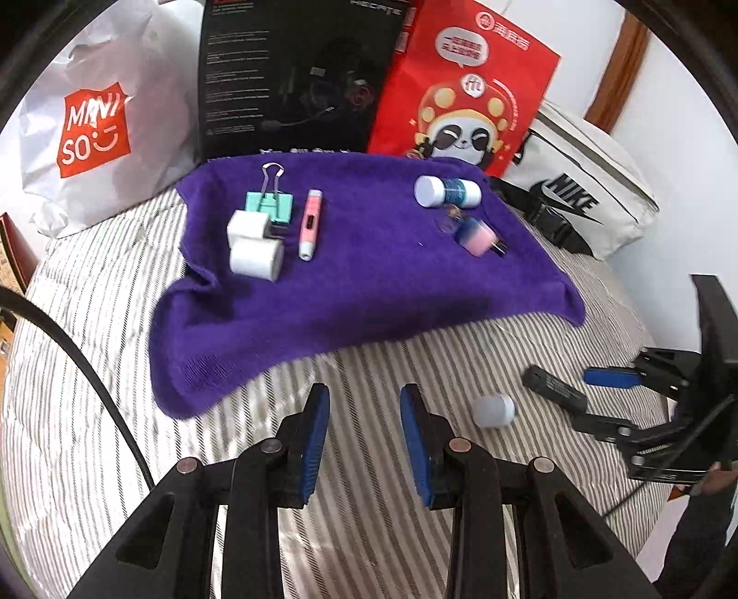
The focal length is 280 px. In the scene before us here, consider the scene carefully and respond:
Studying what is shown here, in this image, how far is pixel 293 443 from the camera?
82 mm

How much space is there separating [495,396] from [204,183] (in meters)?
0.29

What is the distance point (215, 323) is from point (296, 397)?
0.07m

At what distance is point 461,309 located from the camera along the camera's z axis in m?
0.22

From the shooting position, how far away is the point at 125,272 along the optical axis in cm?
17.9

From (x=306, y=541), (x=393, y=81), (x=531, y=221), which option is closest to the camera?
(x=306, y=541)

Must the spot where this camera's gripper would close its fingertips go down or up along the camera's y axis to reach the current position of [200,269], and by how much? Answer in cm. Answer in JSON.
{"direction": "up", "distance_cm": 6.5}

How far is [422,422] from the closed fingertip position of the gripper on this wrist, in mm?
44

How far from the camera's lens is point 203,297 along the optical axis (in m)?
0.15

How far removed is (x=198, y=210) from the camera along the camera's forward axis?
0.604 feet

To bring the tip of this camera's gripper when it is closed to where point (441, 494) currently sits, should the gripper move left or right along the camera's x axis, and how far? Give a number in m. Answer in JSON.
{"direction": "right", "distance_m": 0.021}

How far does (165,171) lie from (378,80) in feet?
0.85

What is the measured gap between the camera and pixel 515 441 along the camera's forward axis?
0.17 metres

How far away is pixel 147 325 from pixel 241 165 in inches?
7.01

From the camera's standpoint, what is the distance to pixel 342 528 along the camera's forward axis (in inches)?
4.92

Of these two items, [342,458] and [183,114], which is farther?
[183,114]

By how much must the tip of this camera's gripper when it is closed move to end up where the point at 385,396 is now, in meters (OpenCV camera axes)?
(0.014, 0.014, 0.044)

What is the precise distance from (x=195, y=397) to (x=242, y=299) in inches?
2.99

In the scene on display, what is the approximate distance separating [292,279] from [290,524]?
0.16m

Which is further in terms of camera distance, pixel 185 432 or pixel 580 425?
pixel 580 425

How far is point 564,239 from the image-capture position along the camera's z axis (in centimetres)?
33.7

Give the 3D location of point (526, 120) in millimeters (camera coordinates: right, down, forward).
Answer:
(239, -294, 288)

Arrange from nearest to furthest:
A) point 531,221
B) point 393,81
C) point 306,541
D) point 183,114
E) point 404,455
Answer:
1. point 306,541
2. point 404,455
3. point 183,114
4. point 393,81
5. point 531,221

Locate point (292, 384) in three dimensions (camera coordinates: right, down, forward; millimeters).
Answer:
(-44, 40, 166)

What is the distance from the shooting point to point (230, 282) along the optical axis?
188 mm

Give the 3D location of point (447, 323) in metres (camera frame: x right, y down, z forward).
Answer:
(0.064, 0.003, 0.212)

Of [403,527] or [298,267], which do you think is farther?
[298,267]
